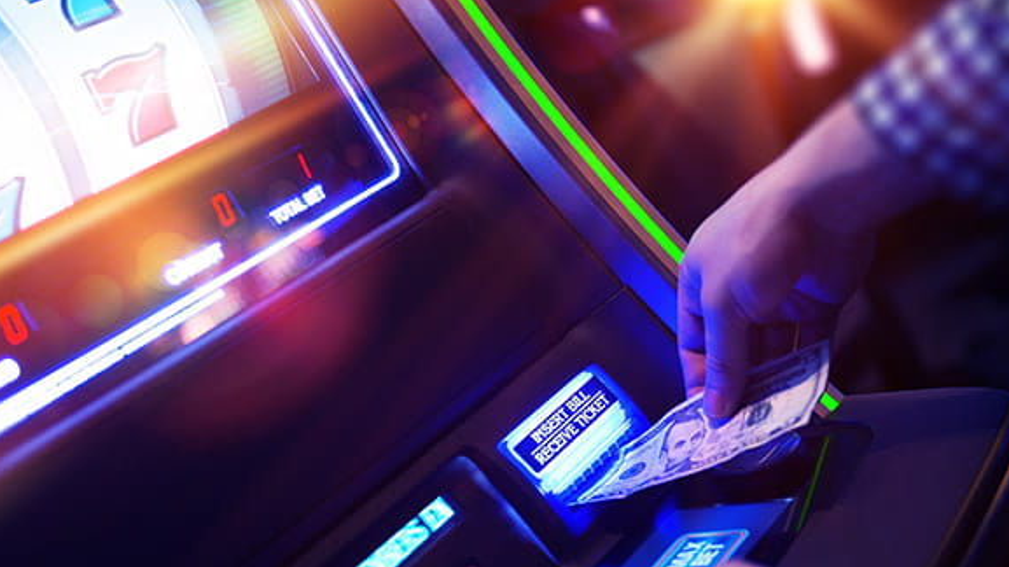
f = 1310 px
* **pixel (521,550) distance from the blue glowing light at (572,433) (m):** 0.070
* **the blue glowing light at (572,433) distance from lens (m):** 0.661
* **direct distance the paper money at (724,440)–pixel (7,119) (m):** 0.365
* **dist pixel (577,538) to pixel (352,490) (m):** 0.114
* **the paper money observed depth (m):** 0.632
